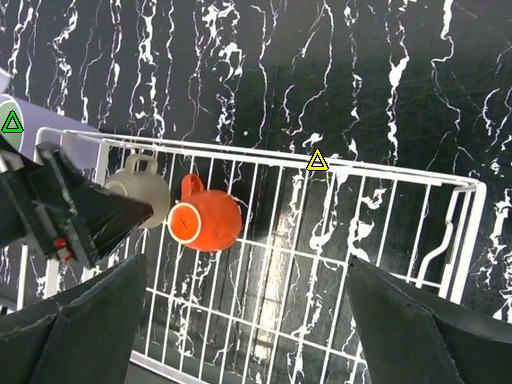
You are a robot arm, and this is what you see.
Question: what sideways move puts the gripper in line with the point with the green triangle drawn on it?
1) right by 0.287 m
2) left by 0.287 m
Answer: 2) left by 0.287 m

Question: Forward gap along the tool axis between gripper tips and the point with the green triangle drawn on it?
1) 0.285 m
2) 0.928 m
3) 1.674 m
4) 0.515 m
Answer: 1) 0.285 m

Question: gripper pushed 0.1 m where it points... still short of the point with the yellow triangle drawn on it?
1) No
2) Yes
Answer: 2) Yes

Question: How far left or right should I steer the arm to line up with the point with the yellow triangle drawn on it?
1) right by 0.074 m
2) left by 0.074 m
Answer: 1) right by 0.074 m

